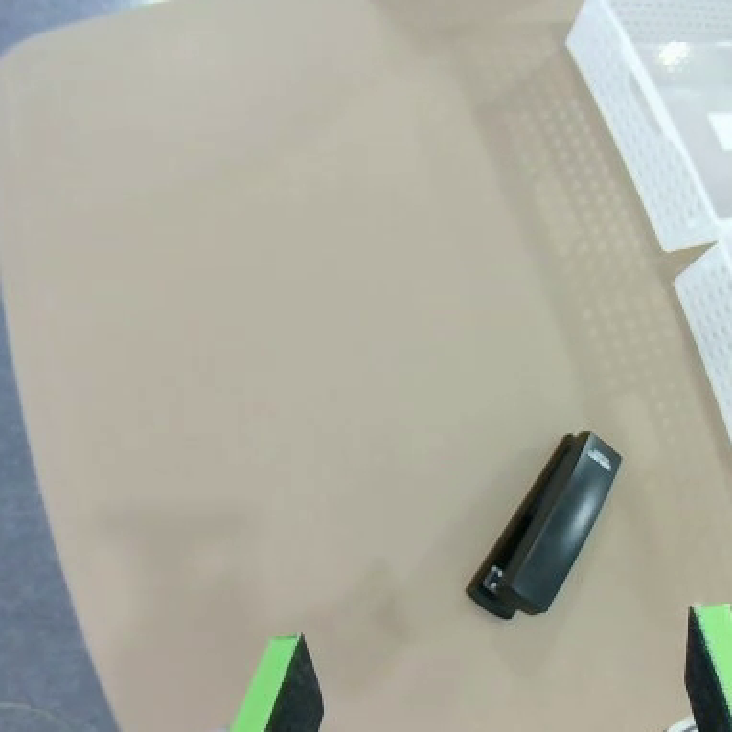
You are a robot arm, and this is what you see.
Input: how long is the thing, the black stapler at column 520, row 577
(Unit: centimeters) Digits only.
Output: 12.0
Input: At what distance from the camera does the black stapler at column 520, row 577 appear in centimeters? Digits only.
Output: 36.5
